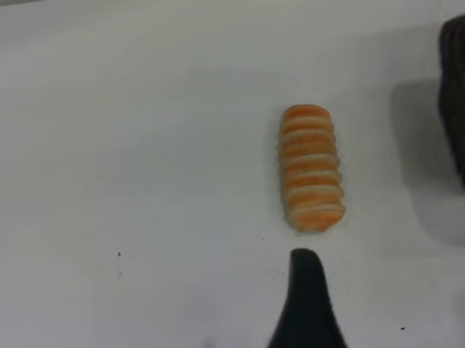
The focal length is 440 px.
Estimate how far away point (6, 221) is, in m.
0.491
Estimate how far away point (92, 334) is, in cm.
44.6
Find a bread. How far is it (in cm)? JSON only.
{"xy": [312, 191], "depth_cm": 46.3}
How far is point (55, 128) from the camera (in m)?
0.535
